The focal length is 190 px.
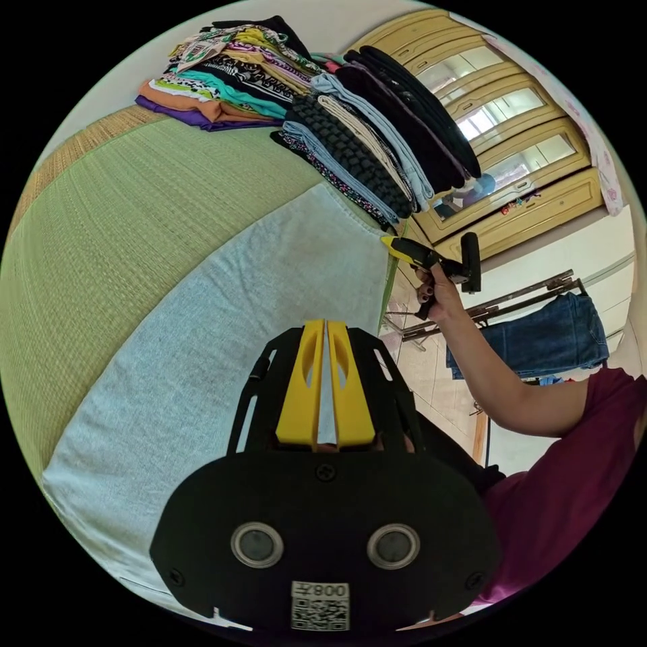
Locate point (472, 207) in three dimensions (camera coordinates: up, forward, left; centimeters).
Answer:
(103.2, 111.6, -123.8)

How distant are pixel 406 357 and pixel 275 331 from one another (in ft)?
5.27

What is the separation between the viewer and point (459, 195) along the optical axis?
3.683ft

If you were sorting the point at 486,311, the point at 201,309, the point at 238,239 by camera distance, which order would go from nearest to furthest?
1. the point at 201,309
2. the point at 238,239
3. the point at 486,311

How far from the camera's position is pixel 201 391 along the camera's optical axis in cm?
18.1

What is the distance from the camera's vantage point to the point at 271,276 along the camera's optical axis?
0.28 meters

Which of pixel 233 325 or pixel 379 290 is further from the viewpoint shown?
pixel 379 290

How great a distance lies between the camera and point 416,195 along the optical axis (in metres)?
0.46

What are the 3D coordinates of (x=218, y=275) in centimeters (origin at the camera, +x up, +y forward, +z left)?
(7.3, 22.7, 14.5)

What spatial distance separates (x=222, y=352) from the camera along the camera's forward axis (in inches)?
8.09

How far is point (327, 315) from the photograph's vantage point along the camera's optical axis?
323 millimetres

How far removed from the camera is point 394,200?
46.6cm

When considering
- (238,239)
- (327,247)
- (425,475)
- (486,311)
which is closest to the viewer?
(425,475)

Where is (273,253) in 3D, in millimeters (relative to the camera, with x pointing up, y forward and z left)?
(128, 296, 87)

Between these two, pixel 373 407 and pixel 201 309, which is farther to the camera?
pixel 201 309

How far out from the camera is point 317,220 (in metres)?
0.39

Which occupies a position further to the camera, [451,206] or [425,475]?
[451,206]

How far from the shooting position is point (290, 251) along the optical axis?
1.040 ft

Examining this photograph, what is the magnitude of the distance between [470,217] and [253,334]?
191.0cm

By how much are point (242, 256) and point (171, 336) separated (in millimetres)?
154

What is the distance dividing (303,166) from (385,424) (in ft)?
2.15

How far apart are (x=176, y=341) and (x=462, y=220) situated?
1.99 metres

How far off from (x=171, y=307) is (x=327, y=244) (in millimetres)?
312
